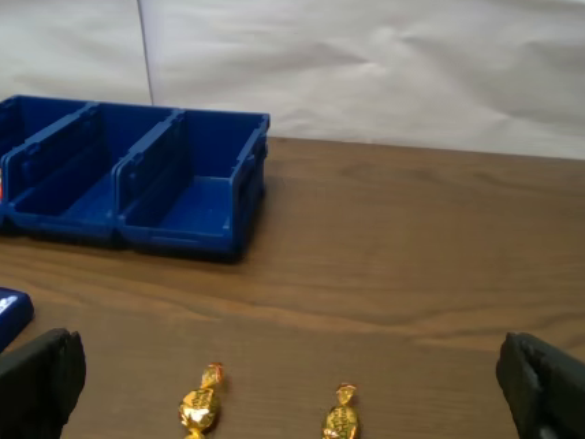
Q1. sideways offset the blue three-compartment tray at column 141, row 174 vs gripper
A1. left by 5.5 inches

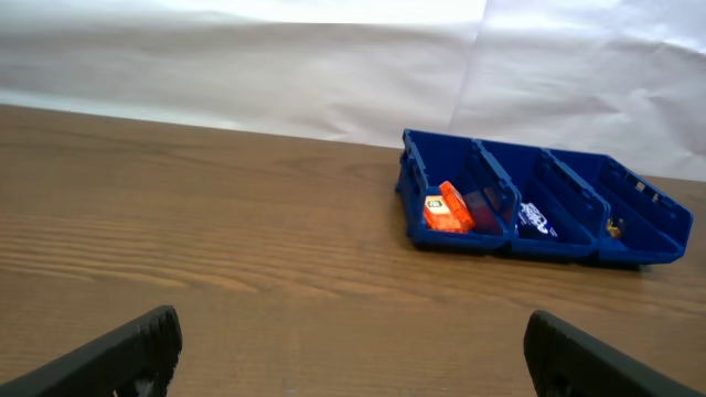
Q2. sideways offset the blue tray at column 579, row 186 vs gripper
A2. right by 9.7 inches

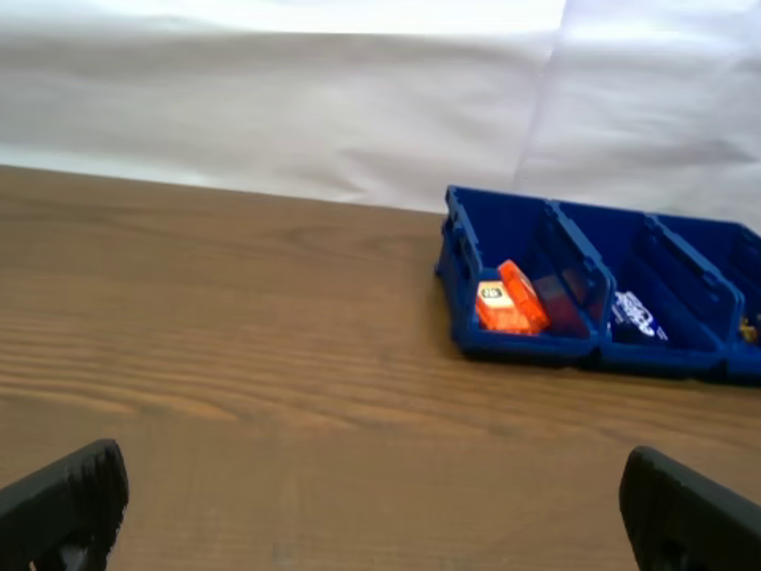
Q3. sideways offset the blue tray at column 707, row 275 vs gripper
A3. right by 9.8 inches

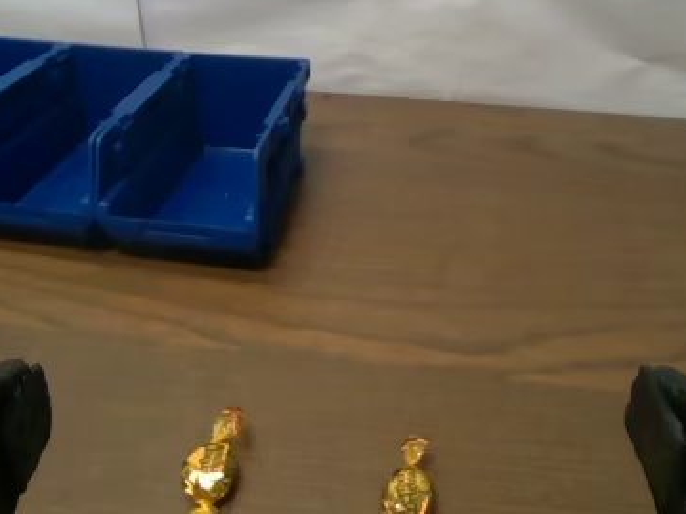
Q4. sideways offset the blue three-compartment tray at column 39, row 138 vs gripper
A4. left by 9.1 inches

